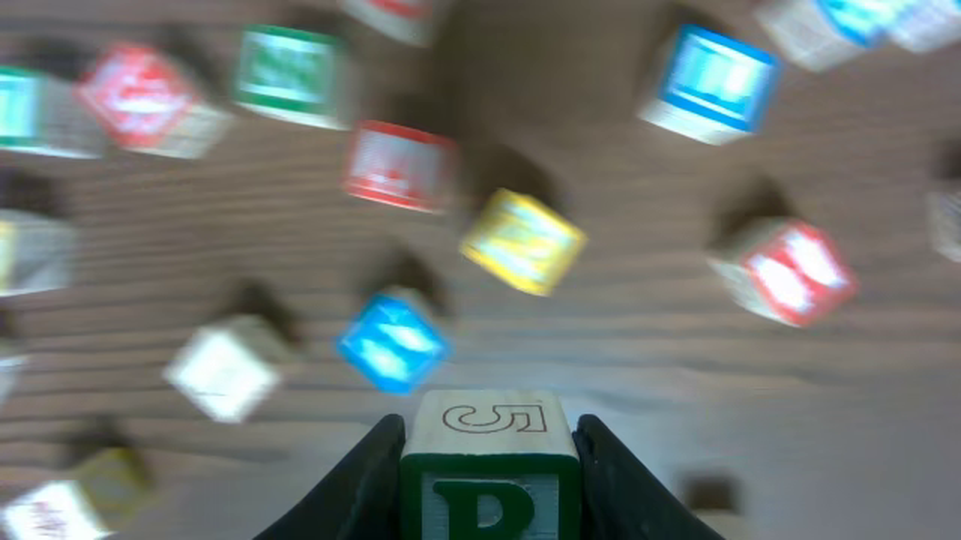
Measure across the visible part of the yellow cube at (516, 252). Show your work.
True span: about 3.2 cm
Edge pixels: (500, 277), (546, 208)
Span in pixels = sqrt((546 - 500)^2 + (277 - 208)^2) = 83 px
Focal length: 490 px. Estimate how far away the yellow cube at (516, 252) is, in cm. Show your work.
Depth = focal length * true span / span in pixels = 490 * 3.2 / 83 = 18.9 cm
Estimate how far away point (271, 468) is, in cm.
22.9
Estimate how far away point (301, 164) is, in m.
0.215
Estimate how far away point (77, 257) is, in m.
0.220
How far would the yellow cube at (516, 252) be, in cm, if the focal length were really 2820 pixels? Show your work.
Depth = focal length * true span / span in pixels = 2820 * 3.2 / 83 = 108.7 cm
